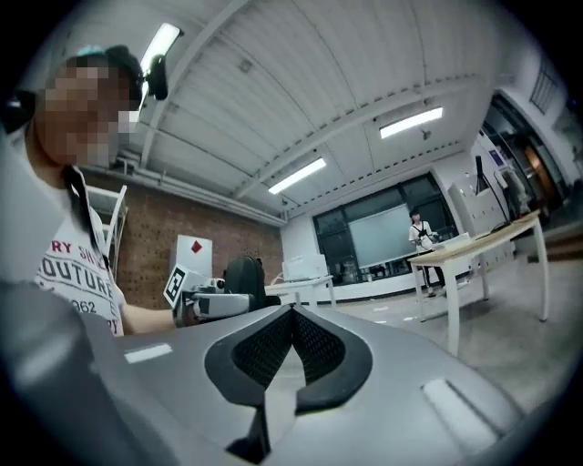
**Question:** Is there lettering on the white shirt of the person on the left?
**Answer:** Yes, the white shirt has lettering on it.

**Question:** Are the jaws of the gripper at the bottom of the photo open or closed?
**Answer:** Closed or nearly closed at the tips

**Question:** Which object has the greater depth, the spot @ (243, 278) or the spot at (352, 322)?
**Answer:** the spot @ (243, 278)

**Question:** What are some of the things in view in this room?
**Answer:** People, tables, ceiling lights, windows, a brick wall, a gripper

**Question:** Which lies at the greater depth: the spot at (185, 292) or the spot at (281, 355)?
**Answer:** the spot at (185, 292)

**Question:** What's the depth of the spot at (181, 305) in this frame? (Unit: millimeters) Roughly is fine.
**Answer:** approx. 154 millimetres

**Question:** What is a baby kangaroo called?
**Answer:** A joey

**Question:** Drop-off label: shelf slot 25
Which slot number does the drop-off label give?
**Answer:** Slot 25

